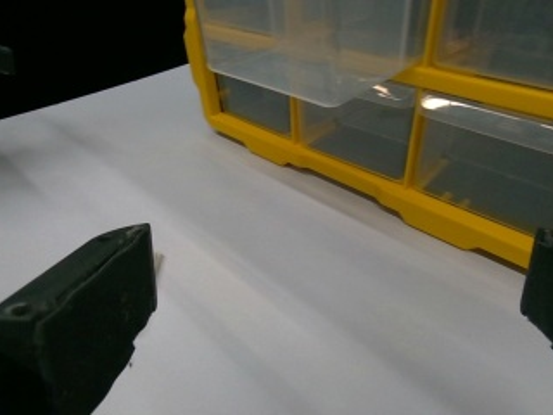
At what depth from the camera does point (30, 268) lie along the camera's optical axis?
29.0 cm

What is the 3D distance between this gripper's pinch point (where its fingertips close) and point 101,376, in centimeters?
6.8

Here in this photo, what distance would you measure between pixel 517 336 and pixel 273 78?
0.676 feet

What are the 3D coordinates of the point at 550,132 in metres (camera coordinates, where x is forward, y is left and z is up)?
(0.199, -0.153, 0.042)

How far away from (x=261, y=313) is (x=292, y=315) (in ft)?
0.065

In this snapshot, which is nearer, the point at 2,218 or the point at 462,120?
the point at 462,120

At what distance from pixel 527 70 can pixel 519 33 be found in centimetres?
2.0

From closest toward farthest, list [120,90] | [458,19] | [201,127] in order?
1. [458,19]
2. [201,127]
3. [120,90]

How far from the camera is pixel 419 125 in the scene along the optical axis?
261 mm

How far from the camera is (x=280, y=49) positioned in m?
0.205

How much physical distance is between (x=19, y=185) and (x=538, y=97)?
0.441 meters

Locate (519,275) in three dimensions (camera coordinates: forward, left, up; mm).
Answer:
(243, -165, -46)

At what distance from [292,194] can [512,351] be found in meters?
0.203

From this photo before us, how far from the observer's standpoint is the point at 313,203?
327 mm

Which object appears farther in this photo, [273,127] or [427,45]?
[273,127]

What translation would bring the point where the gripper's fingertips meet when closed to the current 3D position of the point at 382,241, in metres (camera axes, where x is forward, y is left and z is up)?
(0.170, -0.065, -0.019)

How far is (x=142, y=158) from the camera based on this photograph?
41.4 cm

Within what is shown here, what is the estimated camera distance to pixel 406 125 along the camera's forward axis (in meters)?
0.271

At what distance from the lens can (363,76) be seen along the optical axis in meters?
0.205

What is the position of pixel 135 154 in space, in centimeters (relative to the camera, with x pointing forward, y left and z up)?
(42.2, 15.4, 5.8)

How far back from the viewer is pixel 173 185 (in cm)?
36.7

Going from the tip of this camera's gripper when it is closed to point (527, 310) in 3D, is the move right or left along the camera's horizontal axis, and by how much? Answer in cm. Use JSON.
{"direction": "right", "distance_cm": 4.0}

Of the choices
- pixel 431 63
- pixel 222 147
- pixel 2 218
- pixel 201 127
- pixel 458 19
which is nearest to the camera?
pixel 458 19

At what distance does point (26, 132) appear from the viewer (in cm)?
48.5

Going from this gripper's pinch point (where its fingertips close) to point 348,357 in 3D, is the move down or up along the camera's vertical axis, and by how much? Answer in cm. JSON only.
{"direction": "down", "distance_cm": 7.8}

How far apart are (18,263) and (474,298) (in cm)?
32.8

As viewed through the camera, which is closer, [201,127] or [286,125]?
[286,125]
